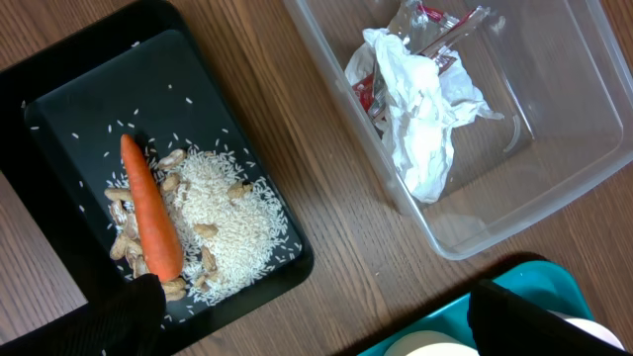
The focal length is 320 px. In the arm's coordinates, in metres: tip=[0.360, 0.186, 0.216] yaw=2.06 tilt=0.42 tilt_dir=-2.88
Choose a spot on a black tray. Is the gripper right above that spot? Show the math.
Black tray: pixel (77, 88)
Spot straight below the gripper: (294, 203)
Error right in the picture ~ -0.199 m
Error up in the picture ~ 0.106 m
Picture right, in the arm's axes = (cos(yaw), sin(yaw)) = (cos(2.06), sin(2.06)) = (-0.470, 0.883)
Picture up, in the arm's axes = (-sin(yaw), cos(yaw)) = (-0.883, -0.470)
Move = error right * picture right + error up * picture up = -0.199 * (-0.470, 0.883) + 0.106 * (-0.883, -0.470) = (0.000, -0.226) m
Target = tip + move = (0.360, 0.186) + (0.000, -0.226) = (0.360, -0.040) m
Length of the move = sqrt(0.000**2 + (-0.226)**2) = 0.226 m
Lined up (within 0.02 m)? 0.226 >= 0.02, so no
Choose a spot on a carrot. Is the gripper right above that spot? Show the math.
Carrot: pixel (156, 231)
Spot straight below the gripper: (294, 203)
Error right in the picture ~ -0.120 m
Error up in the picture ~ -0.022 m
Picture right, in the arm's axes = (cos(yaw), sin(yaw)) = (cos(2.06), sin(2.06)) = (-0.470, 0.883)
Picture up, in the arm's axes = (-sin(yaw), cos(yaw)) = (-0.883, -0.470)
Move = error right * picture right + error up * picture up = -0.120 * (-0.470, 0.883) + (-0.022) * (-0.883, -0.470) = (0.076, -0.096) m
Target = tip + move = (0.360, 0.186) + (0.076, -0.096) = (0.436, 0.090) m
Length of the move = sqrt(0.076**2 + (-0.096)**2) = 0.122 m
Lined up (within 0.02 m)? 0.122 >= 0.02, so no
